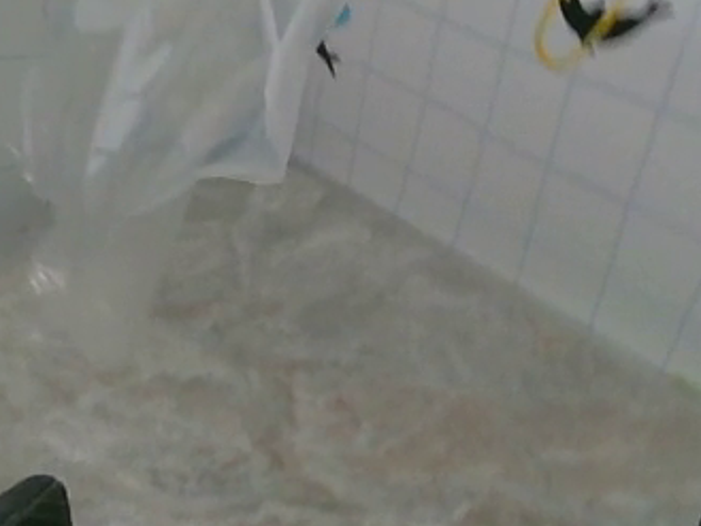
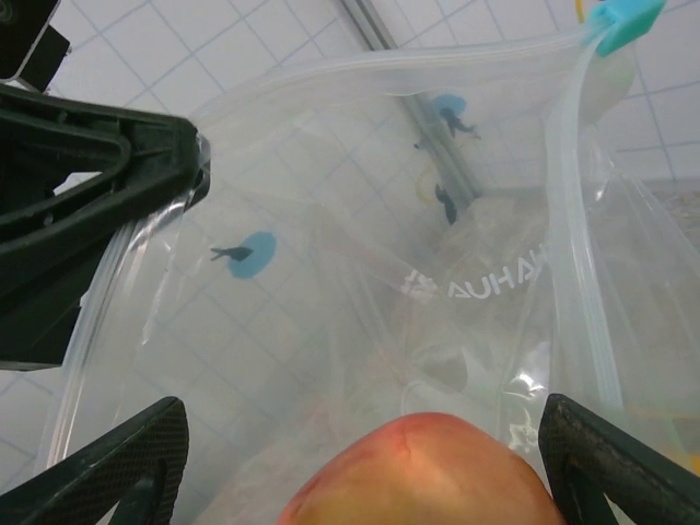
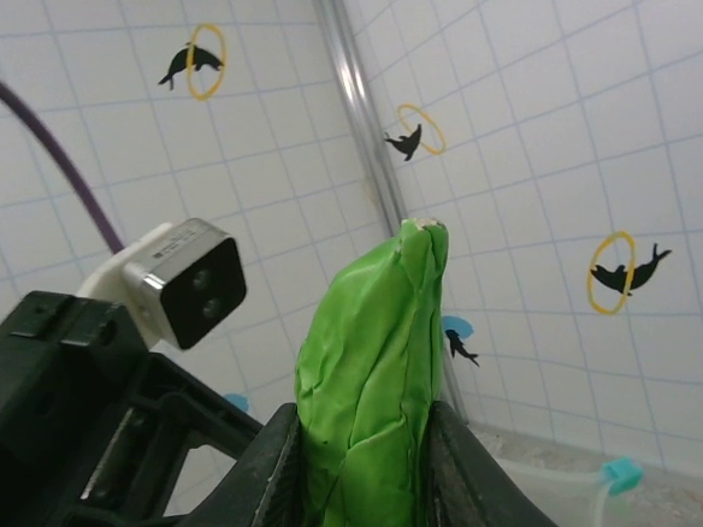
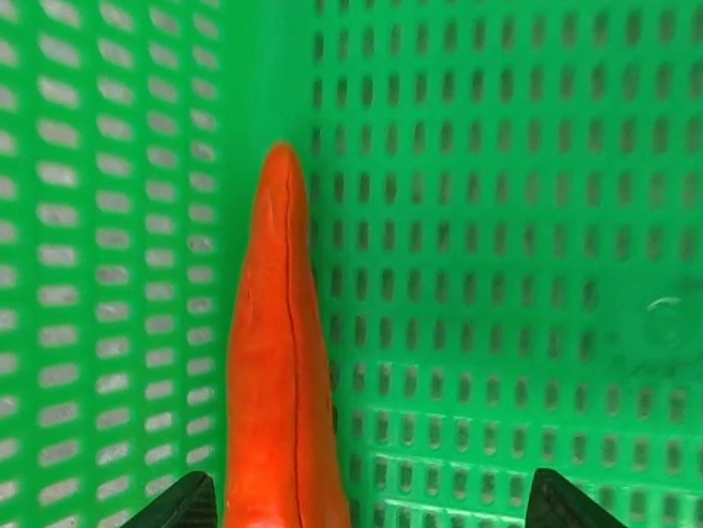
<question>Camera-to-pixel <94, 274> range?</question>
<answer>106 mm</answer>
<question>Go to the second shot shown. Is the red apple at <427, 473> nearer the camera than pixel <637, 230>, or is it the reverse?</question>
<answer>the red apple at <427, 473></answer>
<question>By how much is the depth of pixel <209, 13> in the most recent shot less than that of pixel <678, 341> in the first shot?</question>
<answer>528 mm</answer>
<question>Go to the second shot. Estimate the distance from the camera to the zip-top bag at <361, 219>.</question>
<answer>724 mm</answer>
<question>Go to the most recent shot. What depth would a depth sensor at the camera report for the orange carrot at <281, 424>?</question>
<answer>123 mm</answer>
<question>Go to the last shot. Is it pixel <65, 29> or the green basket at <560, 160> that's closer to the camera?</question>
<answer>pixel <65, 29></answer>
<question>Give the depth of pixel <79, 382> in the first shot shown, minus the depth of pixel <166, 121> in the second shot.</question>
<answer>465 mm</answer>
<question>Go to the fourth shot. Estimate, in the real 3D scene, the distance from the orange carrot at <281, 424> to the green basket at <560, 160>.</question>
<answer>86 mm</answer>
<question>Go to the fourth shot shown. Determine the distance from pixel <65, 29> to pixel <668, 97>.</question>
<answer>121 mm</answer>
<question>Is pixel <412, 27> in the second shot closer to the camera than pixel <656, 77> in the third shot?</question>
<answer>nope</answer>
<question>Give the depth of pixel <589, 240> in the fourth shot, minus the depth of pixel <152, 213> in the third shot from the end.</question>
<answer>36 mm</answer>
